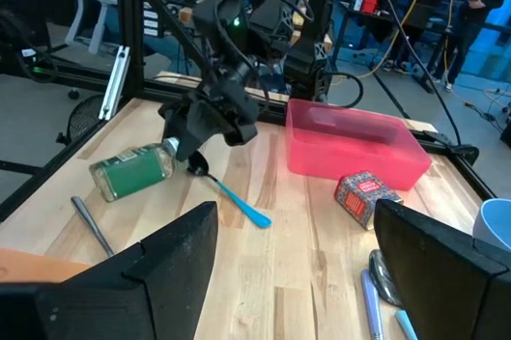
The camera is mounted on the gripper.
| distance, fingertips to the blue-handled spoon at 199,165 | 15.8 in |
| measured fingertip distance to the green-lidded spice jar at 127,172 | 13.1 in |
